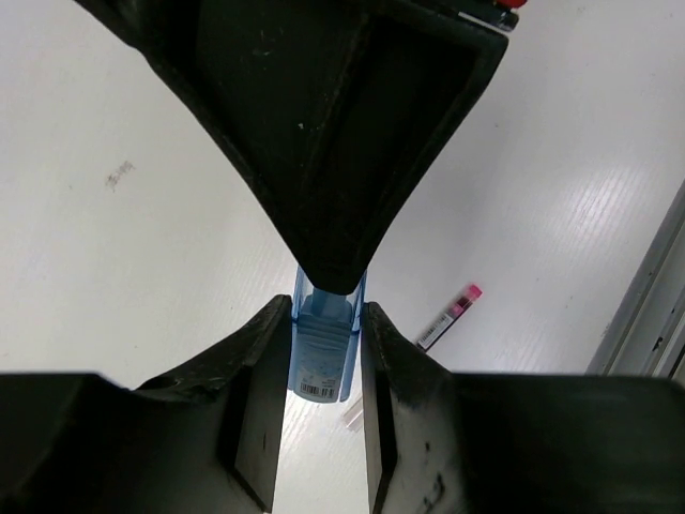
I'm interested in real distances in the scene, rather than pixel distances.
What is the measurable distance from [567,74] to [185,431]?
343 millimetres

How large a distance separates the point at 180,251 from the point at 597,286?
1.021 ft

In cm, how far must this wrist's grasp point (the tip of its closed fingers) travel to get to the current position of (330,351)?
1.5

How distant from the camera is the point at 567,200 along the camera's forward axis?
301 millimetres

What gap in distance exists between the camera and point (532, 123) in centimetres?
30.1

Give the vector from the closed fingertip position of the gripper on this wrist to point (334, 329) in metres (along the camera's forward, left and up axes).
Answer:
(-0.008, -0.003, -0.006)

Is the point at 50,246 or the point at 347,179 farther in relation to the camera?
the point at 50,246

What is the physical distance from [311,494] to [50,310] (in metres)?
0.253

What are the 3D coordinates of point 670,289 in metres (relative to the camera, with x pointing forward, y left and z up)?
(0.297, -0.235, -0.021)

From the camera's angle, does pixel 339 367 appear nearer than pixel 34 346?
Yes

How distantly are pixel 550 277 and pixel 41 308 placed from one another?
1.296 ft

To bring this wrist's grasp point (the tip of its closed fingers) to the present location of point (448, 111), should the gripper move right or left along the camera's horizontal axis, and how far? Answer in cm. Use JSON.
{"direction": "right", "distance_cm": 2.7}

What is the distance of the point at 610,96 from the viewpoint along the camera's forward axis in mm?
296

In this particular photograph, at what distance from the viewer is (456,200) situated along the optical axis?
307 mm

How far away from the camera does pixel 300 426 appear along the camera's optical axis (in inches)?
12.58

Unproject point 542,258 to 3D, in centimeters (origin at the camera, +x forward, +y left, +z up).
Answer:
(30.3, -14.4, 0.2)

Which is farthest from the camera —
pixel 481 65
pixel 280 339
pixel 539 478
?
pixel 280 339

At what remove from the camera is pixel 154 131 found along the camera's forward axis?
323 millimetres

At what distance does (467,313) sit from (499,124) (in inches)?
5.46

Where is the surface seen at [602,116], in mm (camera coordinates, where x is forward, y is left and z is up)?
(297, -185, 103)

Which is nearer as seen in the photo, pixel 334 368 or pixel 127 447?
pixel 127 447

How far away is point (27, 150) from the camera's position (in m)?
0.332

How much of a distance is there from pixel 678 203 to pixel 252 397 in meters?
0.338

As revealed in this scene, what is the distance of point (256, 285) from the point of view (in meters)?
0.320

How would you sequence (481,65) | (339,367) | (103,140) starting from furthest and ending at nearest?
(103,140) → (339,367) → (481,65)

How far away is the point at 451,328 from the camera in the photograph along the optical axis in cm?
30.9

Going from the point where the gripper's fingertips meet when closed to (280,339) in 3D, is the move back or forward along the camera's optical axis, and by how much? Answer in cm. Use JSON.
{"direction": "back", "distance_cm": 2.6}
